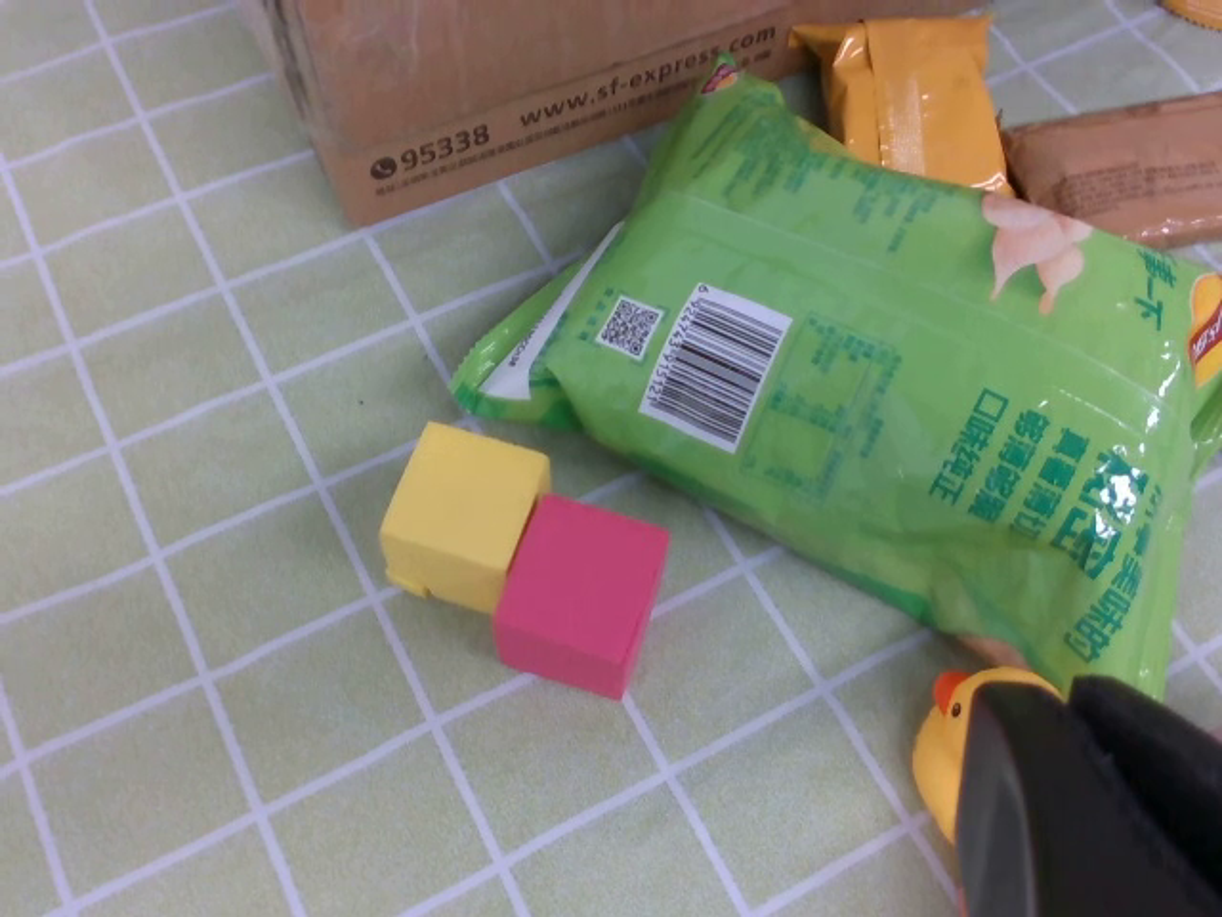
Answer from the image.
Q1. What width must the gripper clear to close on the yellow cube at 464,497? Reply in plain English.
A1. The true width of the yellow cube at 464,497 is 0.036 meters.

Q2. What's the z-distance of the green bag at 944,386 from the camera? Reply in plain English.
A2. From the viewpoint of this photo, the green bag at 944,386 is 0.292 meters away.

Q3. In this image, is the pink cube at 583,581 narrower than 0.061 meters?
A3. Yes

